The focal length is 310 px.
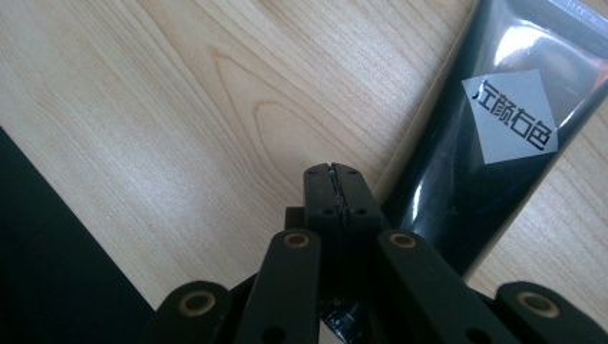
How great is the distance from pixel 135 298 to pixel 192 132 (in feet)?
0.268

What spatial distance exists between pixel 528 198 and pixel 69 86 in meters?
0.194

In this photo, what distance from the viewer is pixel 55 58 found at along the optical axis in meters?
0.142

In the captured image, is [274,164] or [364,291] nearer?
[364,291]

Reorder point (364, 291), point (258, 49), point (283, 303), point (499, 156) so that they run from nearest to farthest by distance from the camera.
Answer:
point (283, 303)
point (364, 291)
point (499, 156)
point (258, 49)

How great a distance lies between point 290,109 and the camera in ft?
0.430

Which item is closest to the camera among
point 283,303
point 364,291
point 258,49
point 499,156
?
point 283,303

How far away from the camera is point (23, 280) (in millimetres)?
150

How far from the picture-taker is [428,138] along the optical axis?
10.7cm

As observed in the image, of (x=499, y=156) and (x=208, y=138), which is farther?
(x=208, y=138)

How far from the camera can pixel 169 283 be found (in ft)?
0.463

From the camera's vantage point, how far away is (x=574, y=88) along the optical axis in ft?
0.345

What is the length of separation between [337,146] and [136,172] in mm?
91

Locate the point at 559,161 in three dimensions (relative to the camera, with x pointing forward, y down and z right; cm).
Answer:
(12.1, -0.4, 10.0)

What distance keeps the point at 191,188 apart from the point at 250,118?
0.041 meters

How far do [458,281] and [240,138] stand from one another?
0.101m

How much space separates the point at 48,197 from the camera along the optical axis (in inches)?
5.76

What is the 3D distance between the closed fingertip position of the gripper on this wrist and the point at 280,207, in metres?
0.030

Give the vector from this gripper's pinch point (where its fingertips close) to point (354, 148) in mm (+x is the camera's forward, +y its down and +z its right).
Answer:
(16, -16, 12)

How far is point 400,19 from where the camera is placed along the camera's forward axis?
0.124 m

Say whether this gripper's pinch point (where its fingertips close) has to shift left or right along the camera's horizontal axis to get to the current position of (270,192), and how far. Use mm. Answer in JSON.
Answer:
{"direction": "left", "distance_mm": 23}

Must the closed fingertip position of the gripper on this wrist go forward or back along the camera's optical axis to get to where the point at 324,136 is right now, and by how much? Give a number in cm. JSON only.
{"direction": "forward", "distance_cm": 1.8}

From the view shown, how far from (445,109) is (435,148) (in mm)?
14

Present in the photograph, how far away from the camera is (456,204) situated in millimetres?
104

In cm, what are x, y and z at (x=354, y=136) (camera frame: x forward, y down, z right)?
(12.9, -1.4, 2.1)

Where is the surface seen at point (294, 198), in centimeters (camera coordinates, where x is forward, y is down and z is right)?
(13.3, 1.1, -0.4)
